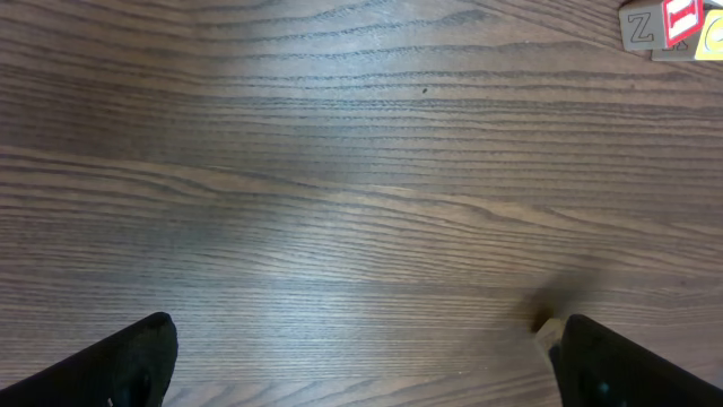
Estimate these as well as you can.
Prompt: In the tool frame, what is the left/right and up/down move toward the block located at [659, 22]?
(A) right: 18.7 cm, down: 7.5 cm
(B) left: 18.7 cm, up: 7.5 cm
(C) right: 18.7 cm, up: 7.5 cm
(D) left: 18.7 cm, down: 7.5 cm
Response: (C)

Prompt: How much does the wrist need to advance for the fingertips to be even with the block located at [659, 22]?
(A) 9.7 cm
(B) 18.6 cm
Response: (B)

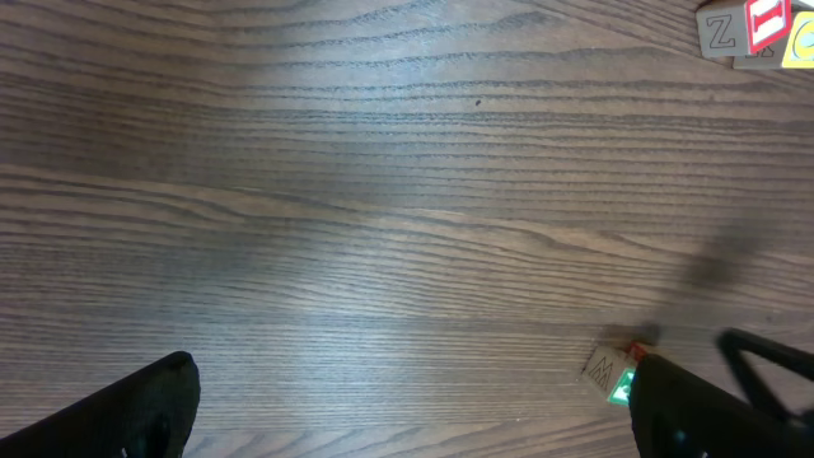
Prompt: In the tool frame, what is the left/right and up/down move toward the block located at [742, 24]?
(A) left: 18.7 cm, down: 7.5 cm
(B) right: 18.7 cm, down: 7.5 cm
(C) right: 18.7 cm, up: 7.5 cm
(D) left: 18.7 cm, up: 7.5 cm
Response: (C)

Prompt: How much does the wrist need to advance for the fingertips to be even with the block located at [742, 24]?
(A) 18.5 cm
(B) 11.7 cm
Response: (A)

